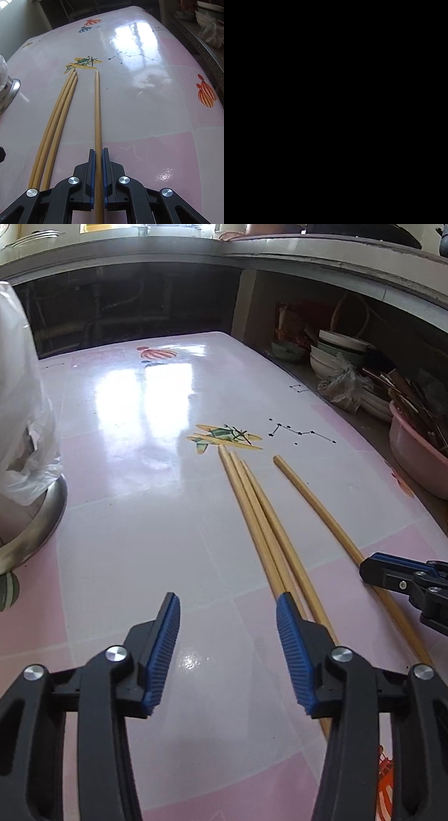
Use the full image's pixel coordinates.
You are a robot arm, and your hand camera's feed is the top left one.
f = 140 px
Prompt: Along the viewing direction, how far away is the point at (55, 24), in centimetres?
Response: Looks like 108.4 centimetres.

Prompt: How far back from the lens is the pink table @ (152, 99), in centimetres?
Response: Close to 15.1 centimetres.

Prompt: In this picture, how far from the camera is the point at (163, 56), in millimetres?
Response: Estimated at 196 millimetres.

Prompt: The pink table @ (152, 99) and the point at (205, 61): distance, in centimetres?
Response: Just about 45.0 centimetres.

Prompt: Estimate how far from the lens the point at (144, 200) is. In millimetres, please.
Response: Its depth is about 58 millimetres.

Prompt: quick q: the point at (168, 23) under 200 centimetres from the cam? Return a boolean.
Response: True

